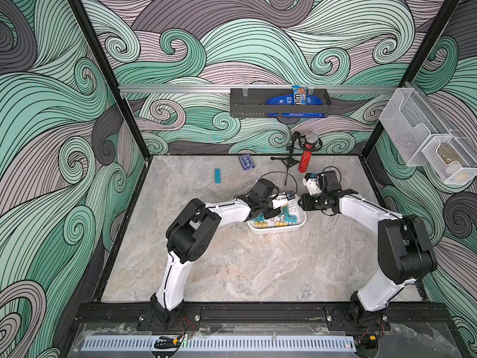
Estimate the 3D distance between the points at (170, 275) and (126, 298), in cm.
34.4
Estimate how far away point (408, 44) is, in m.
0.850
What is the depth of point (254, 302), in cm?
79.2
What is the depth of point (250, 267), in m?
0.855
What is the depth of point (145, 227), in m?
0.967
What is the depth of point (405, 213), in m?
0.967
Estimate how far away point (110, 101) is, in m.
0.970
